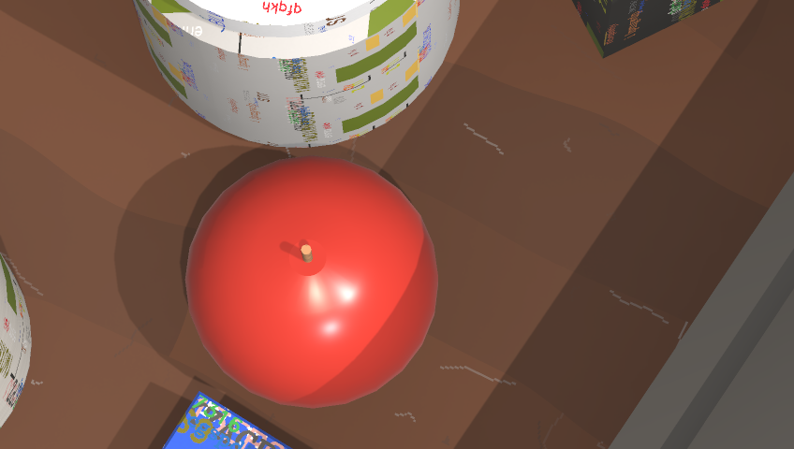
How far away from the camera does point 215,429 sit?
0.930 meters

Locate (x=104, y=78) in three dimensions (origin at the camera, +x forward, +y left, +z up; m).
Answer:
(0.980, 0.080, 0.040)

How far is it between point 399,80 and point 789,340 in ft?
0.415

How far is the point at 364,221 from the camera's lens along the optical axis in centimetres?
91.2

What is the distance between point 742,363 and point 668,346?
23mm

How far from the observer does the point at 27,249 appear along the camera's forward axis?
3.182 ft

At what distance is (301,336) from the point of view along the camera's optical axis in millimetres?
907

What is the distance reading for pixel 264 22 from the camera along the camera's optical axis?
86.0 centimetres

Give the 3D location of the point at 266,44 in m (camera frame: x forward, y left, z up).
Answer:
(0.875, 0.032, 0.044)

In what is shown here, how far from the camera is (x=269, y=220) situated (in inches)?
35.85

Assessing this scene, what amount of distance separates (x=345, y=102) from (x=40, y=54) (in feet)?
0.329

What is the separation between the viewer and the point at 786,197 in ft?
2.611

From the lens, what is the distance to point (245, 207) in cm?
91.6

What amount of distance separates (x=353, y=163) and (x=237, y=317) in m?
0.055

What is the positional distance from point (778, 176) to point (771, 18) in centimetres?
4.4

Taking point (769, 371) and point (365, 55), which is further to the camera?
point (769, 371)

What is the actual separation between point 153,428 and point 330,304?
80 millimetres

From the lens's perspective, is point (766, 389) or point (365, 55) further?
point (766, 389)

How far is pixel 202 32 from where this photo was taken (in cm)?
87.7

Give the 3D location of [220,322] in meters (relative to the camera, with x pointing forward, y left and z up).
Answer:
(0.915, 0.045, -0.025)
